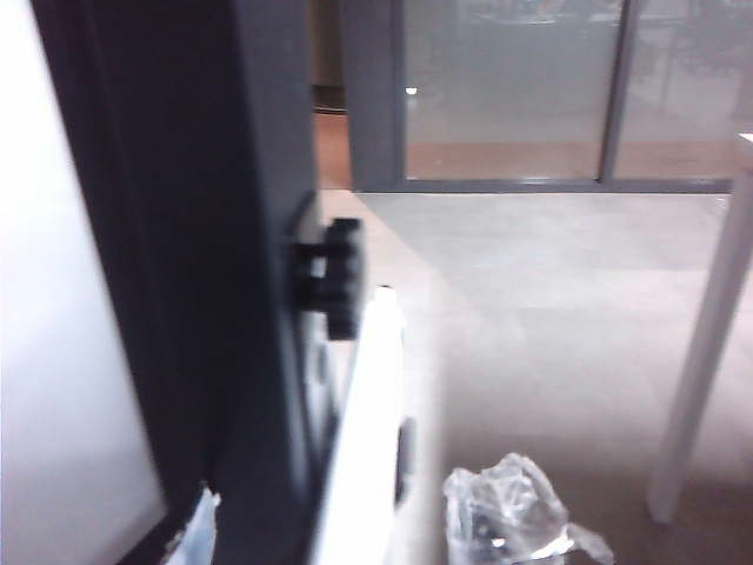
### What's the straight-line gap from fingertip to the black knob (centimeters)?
It's 3.6 cm.

